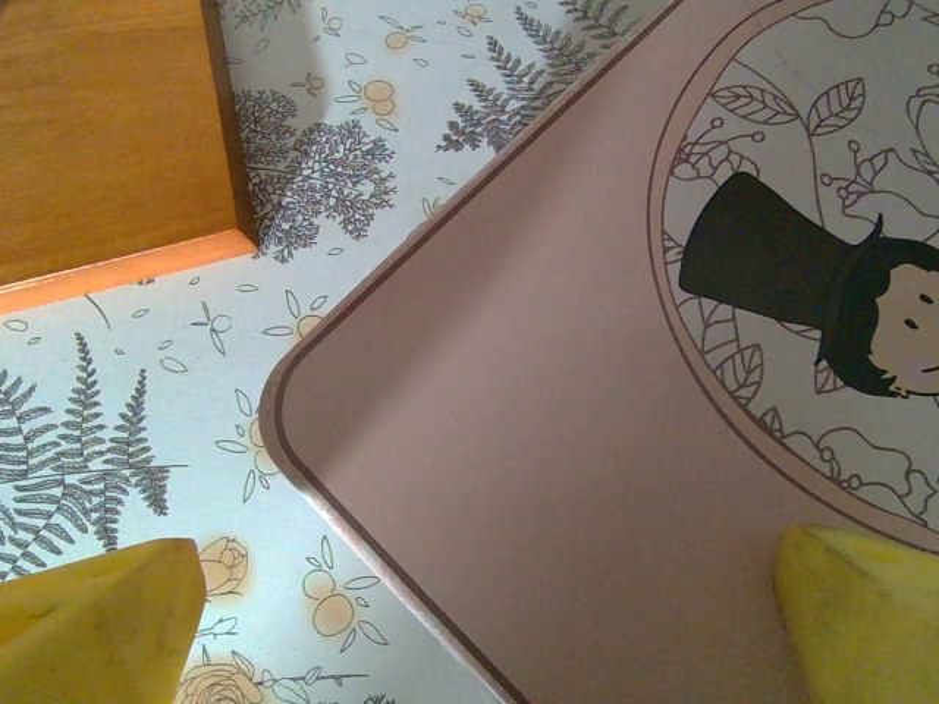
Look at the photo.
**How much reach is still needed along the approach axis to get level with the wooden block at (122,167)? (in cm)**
13.2 centimeters in the pointing direction.

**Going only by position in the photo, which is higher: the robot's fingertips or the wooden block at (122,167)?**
In the photo, the wooden block at (122,167) appears higher than the robot's fingertips.

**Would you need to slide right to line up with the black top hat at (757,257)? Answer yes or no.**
Yes

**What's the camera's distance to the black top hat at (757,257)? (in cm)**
Close to 10.7 centimeters.

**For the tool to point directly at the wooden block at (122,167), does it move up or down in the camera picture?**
Go up.

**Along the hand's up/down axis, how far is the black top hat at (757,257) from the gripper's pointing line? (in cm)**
Nudge it 4.1 centimeters up.

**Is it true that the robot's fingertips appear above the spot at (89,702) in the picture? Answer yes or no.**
Yes.

